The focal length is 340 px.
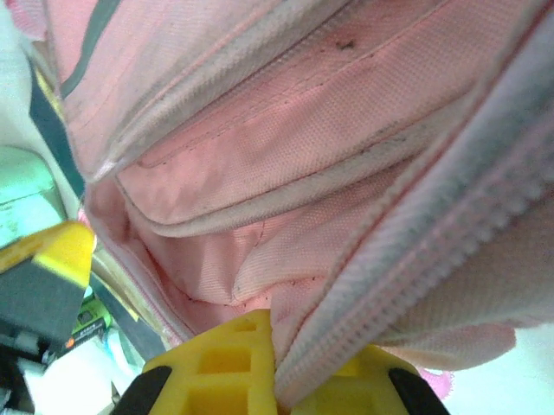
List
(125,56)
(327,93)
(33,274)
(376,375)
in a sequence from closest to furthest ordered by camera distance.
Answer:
(376,375), (327,93), (125,56), (33,274)

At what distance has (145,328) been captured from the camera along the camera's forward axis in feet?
1.348

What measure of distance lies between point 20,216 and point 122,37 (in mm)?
418

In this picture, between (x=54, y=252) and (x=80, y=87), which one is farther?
(x=54, y=252)

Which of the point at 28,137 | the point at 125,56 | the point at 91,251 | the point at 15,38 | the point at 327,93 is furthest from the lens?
the point at 28,137

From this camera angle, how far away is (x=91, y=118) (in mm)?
153

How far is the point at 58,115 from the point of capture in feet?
1.185

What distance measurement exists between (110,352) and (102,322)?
0.057 m

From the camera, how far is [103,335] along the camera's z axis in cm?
52.7

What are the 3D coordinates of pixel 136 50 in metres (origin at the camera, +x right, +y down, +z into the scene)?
(-0.050, -0.056, 0.122)

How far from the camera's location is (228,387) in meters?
0.059

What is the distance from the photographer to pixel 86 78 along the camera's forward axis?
0.494 feet

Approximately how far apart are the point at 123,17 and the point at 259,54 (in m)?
0.069

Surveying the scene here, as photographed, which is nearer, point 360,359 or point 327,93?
point 360,359

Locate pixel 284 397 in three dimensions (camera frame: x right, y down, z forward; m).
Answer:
(0.002, 0.033, 0.058)

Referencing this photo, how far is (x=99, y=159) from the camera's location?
0.148 m

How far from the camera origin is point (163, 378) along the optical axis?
0.061 meters

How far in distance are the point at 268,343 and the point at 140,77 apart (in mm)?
104

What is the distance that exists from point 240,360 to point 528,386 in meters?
0.169

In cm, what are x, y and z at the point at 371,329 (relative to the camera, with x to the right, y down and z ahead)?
(1.6, 2.1, 5.7)

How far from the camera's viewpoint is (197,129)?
0.414 ft

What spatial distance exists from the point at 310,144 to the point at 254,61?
0.027 m

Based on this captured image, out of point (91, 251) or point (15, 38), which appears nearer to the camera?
point (91, 251)
